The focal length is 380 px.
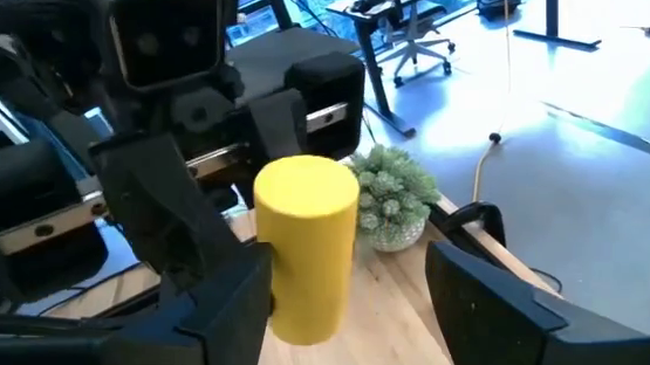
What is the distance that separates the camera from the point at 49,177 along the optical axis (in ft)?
0.474

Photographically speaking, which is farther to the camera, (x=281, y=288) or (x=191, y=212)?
(x=191, y=212)

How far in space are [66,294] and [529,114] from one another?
2.369 m

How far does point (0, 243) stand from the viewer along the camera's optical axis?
143 mm

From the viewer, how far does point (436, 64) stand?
3.227 metres

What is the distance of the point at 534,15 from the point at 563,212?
2480 millimetres

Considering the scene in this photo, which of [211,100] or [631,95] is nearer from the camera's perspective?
[211,100]

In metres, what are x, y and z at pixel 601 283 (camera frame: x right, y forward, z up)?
(0.961, 1.325, -0.353)

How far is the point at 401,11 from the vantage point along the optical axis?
2177 millimetres

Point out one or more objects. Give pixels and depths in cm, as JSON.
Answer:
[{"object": "cylinder", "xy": [306, 249], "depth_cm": 10.8}]

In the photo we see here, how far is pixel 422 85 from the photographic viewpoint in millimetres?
3013

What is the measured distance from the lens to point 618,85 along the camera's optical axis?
218.6 cm

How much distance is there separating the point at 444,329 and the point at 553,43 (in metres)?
3.382

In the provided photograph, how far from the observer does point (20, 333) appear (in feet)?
1.687

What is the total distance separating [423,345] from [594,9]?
3557 millimetres

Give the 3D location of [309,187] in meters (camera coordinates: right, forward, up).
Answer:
(-0.005, 0.111, -0.002)

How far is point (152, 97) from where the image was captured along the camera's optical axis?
181mm

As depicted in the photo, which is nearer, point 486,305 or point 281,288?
point 486,305
